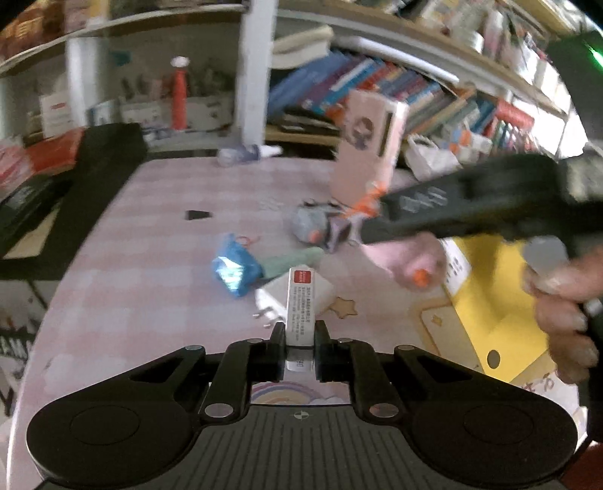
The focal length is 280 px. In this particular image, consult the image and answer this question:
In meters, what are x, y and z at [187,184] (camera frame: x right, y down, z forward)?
(-0.182, -0.119, 0.403)

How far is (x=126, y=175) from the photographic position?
0.40 meters

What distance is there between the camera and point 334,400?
188mm

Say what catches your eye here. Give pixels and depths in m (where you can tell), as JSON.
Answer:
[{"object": "pink checked table", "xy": [150, 264], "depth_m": 0.266}, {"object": "red label", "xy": [302, 276]}, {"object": "chick", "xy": [410, 260]}, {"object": "white charger plug", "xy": [271, 297], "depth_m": 0.224}]

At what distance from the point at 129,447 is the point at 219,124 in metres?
0.69

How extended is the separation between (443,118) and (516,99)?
1.798 feet

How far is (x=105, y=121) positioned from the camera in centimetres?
50.7

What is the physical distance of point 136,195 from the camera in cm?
36.6

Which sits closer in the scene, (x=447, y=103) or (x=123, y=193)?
(x=123, y=193)

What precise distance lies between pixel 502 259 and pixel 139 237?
1.256ft

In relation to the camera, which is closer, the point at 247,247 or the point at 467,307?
the point at 467,307

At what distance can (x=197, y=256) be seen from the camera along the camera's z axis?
0.28 meters

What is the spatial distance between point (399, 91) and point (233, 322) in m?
0.62

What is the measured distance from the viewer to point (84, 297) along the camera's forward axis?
0.709ft

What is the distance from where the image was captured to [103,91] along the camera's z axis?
0.50 meters

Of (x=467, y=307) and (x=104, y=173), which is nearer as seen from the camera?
(x=467, y=307)

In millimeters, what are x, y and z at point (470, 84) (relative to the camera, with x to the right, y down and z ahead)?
(501, -526, 611)

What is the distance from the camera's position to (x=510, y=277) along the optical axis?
194mm
